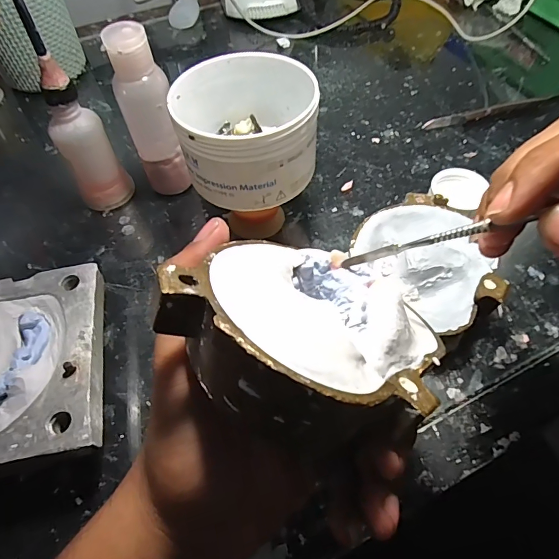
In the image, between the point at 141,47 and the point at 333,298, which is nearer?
the point at 333,298

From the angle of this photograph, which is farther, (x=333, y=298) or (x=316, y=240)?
(x=316, y=240)

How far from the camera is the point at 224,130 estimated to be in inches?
12.29

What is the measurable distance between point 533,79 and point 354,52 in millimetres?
247

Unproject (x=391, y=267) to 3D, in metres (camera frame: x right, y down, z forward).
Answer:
(0.075, -0.008, 0.276)

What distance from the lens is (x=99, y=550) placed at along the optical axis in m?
0.145

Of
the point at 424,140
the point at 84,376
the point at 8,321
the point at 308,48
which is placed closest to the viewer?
the point at 84,376

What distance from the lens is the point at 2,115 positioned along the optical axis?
443 millimetres

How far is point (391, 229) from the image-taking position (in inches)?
11.31

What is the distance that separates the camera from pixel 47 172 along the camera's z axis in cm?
37.6

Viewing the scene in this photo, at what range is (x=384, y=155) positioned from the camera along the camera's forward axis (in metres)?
0.373

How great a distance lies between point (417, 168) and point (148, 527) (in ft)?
1.094

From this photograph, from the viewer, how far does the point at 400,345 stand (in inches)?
5.98

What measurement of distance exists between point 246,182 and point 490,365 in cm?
19.3

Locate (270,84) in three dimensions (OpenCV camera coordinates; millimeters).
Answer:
(-7, -138, 289)

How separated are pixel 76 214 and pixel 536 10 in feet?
1.909

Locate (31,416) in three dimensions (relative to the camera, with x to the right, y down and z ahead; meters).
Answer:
(-0.127, 0.070, 0.209)

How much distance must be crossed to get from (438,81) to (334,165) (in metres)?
0.174

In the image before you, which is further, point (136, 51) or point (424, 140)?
point (424, 140)

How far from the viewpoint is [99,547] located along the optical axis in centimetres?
14.6

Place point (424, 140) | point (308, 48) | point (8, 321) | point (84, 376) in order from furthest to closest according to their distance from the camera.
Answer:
point (308, 48) > point (424, 140) > point (8, 321) > point (84, 376)

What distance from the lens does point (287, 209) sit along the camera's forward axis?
338mm

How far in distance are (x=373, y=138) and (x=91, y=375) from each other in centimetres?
31.1
